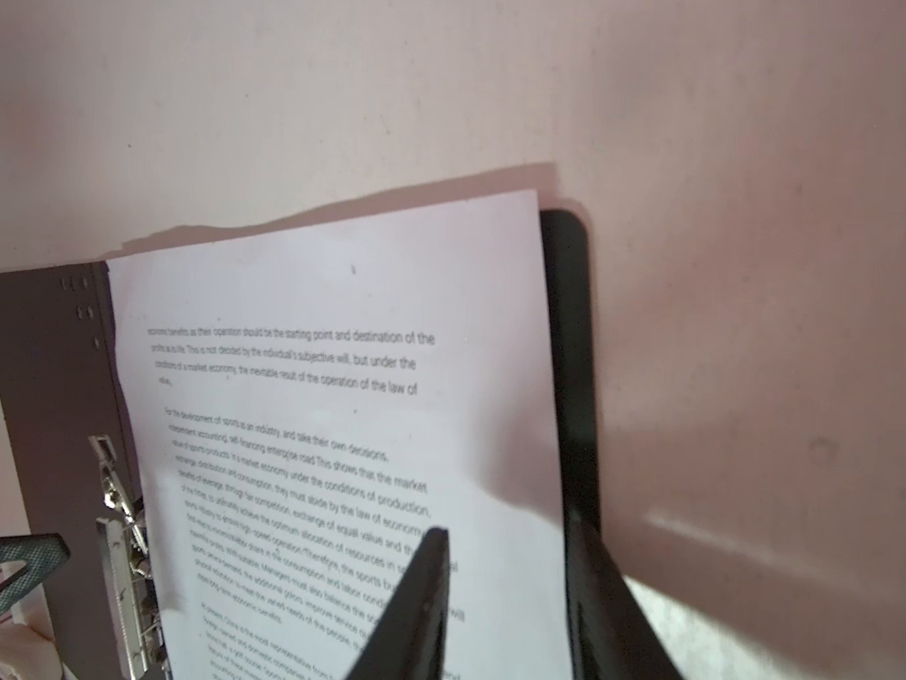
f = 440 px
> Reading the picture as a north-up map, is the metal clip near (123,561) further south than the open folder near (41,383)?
yes
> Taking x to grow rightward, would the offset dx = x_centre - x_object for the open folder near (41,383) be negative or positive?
positive
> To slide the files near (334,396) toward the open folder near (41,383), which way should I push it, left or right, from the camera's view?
left
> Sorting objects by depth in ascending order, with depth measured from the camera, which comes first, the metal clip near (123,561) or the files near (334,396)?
the files
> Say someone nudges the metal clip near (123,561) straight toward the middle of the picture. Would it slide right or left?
right
